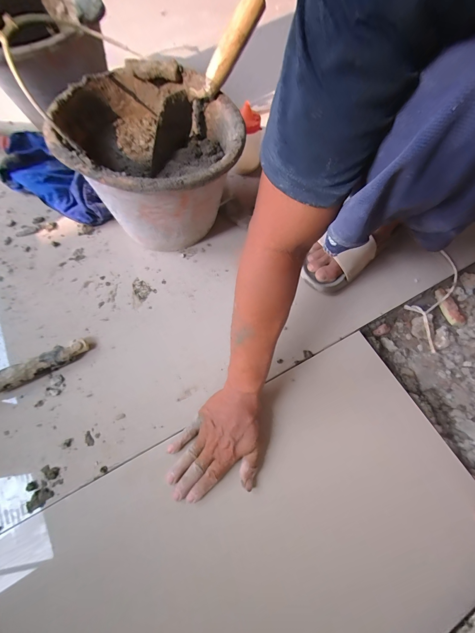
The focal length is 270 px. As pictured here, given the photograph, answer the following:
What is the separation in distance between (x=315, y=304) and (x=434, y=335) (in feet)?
0.777

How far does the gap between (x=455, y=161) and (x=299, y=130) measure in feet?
0.342

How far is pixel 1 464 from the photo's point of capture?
1.230 feet

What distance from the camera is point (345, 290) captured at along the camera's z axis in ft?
1.628

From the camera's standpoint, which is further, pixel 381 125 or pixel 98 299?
pixel 98 299

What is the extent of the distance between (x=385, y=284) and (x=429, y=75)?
393 mm

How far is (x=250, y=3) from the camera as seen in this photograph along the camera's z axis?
0.354m

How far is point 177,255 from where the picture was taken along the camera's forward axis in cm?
52.4

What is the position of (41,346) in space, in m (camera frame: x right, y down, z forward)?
(-0.324, 0.049, 0.450)

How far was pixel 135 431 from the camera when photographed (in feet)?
1.307

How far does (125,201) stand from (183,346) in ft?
0.780

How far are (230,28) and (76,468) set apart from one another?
2.083ft

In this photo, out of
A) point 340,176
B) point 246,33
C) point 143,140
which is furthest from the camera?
point 143,140

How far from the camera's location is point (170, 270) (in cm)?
51.2

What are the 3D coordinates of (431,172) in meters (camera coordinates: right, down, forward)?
(0.135, -0.100, 0.188)

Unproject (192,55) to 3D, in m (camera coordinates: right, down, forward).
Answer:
(-0.139, -0.804, 0.836)

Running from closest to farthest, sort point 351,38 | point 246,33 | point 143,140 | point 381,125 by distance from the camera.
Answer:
point 351,38, point 381,125, point 246,33, point 143,140

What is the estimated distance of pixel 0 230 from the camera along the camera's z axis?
0.543 m

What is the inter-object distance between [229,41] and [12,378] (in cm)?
57.0

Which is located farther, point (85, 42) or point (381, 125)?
point (85, 42)

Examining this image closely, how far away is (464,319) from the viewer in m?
0.514

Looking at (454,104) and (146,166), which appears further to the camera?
(146,166)

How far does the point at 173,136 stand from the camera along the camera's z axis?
0.441 meters
